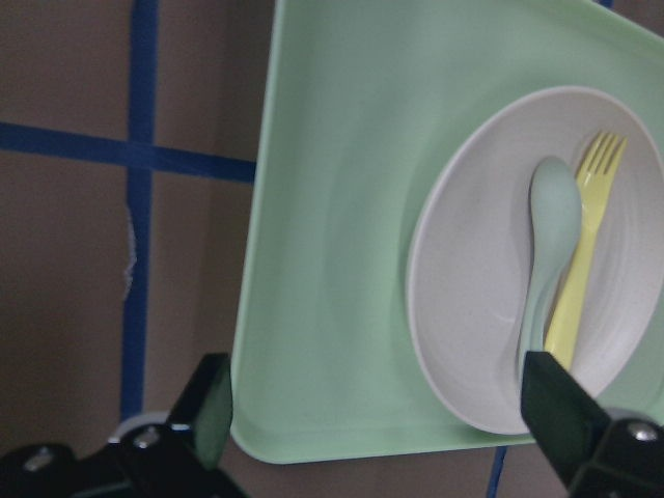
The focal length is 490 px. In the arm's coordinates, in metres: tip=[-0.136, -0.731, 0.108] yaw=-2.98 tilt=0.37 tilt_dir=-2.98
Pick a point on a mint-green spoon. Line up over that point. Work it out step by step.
Mint-green spoon: pixel (554, 191)
Spot straight below the gripper: (302, 290)
Gap right in the picture ≈ 0.149 m
Gap up in the picture ≈ 0.043 m
Picture right, in the arm's axes = (cos(yaw), sin(yaw)) = (cos(-2.98), sin(-2.98)) = (-0.987, -0.161)
Picture up, in the arm's axes = (-sin(yaw), cos(yaw)) = (0.161, -0.987)
Move = gap right × picture right + gap up × picture up = 0.149 × (-0.987, -0.161) + 0.043 × (0.161, -0.987) = (-0.140, -0.066) m
New position = tip + move = (-0.136, -0.731) + (-0.140, -0.066) = (-0.276, -0.797) m
Distance to move = √((-0.140)² + (-0.066)²) = 0.155 m
Lined up already (within 0.02 m)? 0.155 ≥ 0.02, so no
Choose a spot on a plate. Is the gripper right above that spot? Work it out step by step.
Plate: pixel (471, 248)
Spot straight below the gripper: (302, 290)
Gap right in the picture ≈ 0.102 m
Gap up in the picture ≈ 0.012 m
Picture right, in the arm's axes = (cos(yaw), sin(yaw)) = (cos(-2.98), sin(-2.98)) = (-0.987, -0.161)
Picture up, in the arm's axes = (-sin(yaw), cos(yaw)) = (0.161, -0.987)
Move = gap right × picture right + gap up × picture up = 0.102 × (-0.987, -0.161) + 0.012 × (0.161, -0.987) = (-0.099, -0.028) m
New position = tip + move = (-0.136, -0.731) + (-0.099, -0.028) = (-0.235, -0.759) m
Distance to move = √((-0.099)² + (-0.028)²) = 0.103 m
Lined up (within 0.02 m)? 0.103 ≥ 0.02, so no
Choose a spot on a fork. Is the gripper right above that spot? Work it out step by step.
Fork: pixel (596, 175)
Spot straight below the gripper: (302, 290)
Gap right in the picture ≈ 0.186 m
Gap up in the picture ≈ 0.050 m
Picture right, in the arm's axes = (cos(yaw), sin(yaw)) = (cos(-2.98), sin(-2.98)) = (-0.987, -0.161)
Picture up, in the arm's axes = (-sin(yaw), cos(yaw)) = (0.161, -0.987)
Move = gap right × picture right + gap up × picture up = 0.186 × (-0.987, -0.161) + 0.050 × (0.161, -0.987) = (-0.176, -0.079) m
New position = tip + move = (-0.136, -0.731) + (-0.176, -0.079) = (-0.312, -0.810) m
Distance to move = √((-0.176)² + (-0.079)²) = 0.193 m
Lined up (within 0.02 m)? 0.193 ≥ 0.02, so no
